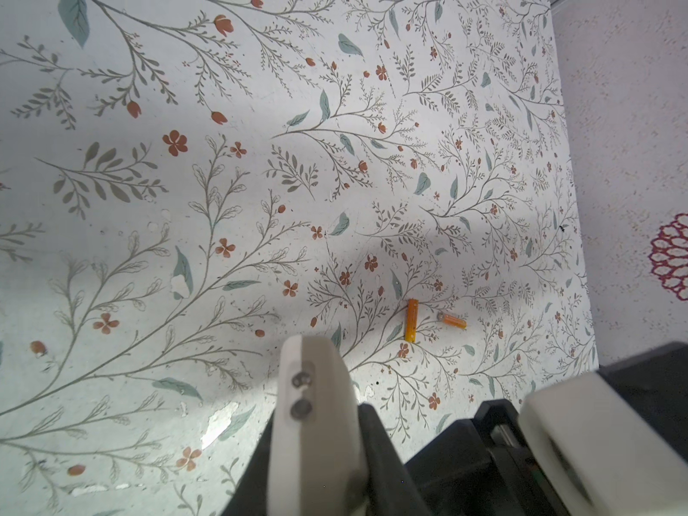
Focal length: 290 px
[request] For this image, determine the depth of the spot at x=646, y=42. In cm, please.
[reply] approximately 55.2 cm
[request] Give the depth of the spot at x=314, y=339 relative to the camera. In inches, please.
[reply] approximately 3.3 in
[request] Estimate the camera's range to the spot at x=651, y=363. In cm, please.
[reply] approximately 8.3 cm
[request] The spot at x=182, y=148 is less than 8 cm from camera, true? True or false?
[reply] false
